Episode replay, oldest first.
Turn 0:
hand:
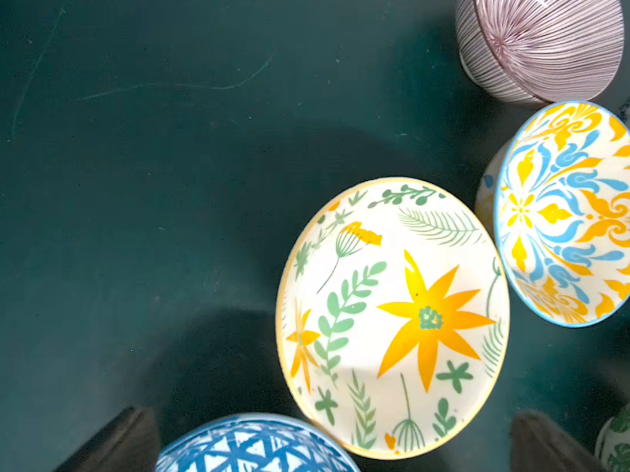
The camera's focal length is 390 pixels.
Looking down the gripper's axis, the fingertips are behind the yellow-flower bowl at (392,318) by 4.6 inches.
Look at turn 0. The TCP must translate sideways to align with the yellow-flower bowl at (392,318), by 1.3 inches to the right.
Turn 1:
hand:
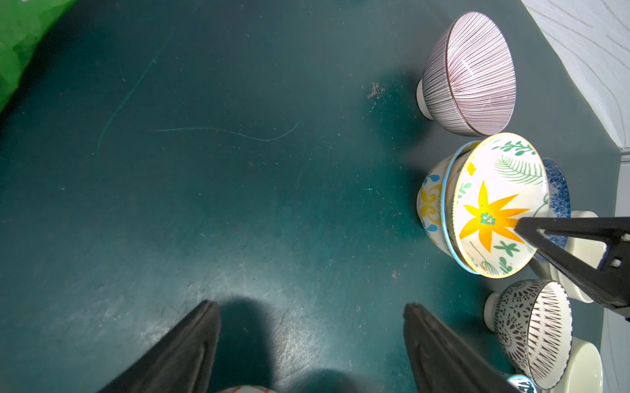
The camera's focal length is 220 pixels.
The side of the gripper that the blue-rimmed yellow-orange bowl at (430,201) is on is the right.
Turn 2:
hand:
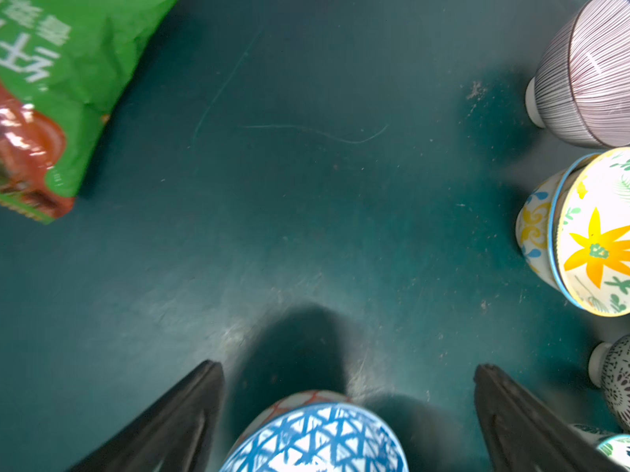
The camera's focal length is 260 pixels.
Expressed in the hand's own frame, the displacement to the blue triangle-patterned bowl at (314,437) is 0.8 inches to the left, 2.9 inches down and 0.7 inches forward.
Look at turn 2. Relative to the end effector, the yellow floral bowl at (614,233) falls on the right.
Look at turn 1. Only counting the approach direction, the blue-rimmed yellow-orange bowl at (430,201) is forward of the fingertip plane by 4.5 inches.
